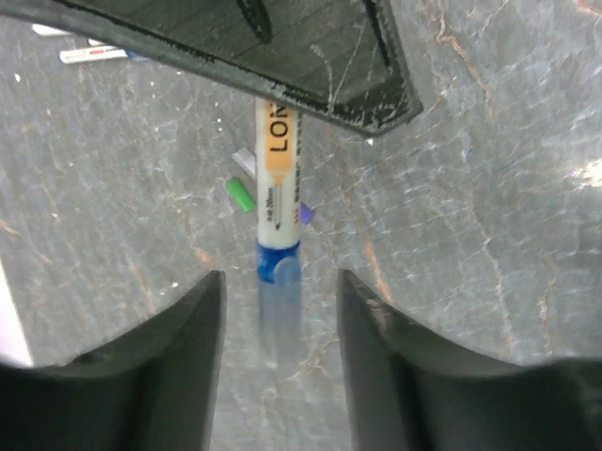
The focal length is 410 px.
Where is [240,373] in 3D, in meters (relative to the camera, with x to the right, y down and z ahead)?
(-0.065, 0.157, 0.428)

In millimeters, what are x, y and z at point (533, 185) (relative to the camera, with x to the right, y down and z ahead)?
(150, -26, 267)

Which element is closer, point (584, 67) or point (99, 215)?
point (584, 67)

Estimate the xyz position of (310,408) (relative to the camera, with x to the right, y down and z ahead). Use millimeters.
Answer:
(9, 182, 402)

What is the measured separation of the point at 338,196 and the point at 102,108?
257 mm

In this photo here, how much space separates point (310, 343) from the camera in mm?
379

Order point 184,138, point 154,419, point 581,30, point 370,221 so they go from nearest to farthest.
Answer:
1. point 154,419
2. point 581,30
3. point 370,221
4. point 184,138

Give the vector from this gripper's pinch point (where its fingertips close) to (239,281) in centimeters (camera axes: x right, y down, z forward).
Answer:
(-5.2, 3.5, 24.2)

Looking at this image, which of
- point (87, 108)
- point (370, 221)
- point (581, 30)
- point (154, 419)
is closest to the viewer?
point (154, 419)

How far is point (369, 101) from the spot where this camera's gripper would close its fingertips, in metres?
0.081

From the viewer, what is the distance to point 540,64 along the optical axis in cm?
24.7

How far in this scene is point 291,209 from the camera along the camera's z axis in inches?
3.95

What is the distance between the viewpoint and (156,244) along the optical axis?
1.384 feet

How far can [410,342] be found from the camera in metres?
0.083

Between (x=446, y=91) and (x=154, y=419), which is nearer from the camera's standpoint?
(x=154, y=419)

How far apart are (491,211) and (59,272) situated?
499 millimetres

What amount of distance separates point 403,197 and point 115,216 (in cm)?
30.7

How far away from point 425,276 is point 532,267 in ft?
0.236

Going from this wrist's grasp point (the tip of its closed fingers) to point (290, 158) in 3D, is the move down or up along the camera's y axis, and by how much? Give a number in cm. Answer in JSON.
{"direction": "up", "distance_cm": 3.5}

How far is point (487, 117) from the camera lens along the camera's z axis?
26.6 cm

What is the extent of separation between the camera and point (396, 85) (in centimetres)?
8.5

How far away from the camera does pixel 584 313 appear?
0.912 ft

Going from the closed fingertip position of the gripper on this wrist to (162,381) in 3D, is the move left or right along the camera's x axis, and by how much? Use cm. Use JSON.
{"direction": "left", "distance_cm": 1.7}

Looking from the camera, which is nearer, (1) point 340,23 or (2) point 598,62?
(1) point 340,23

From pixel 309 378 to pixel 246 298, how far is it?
0.322 feet

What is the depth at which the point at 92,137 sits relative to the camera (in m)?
0.414
